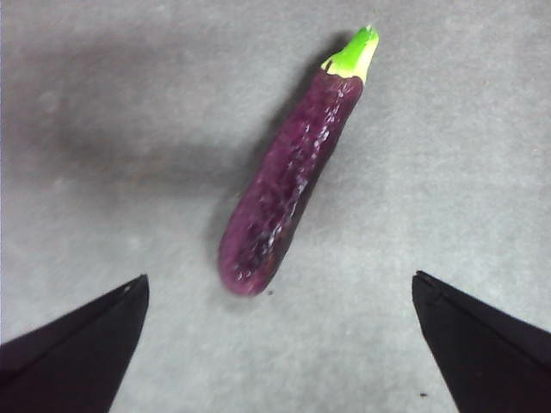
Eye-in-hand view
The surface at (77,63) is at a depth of 270 millimeters.
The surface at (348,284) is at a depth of 262 millimeters.
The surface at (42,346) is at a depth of 84 millimeters.
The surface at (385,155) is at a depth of 243 millimeters.
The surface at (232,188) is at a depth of 265 millimeters.
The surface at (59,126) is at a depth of 281 millimeters.
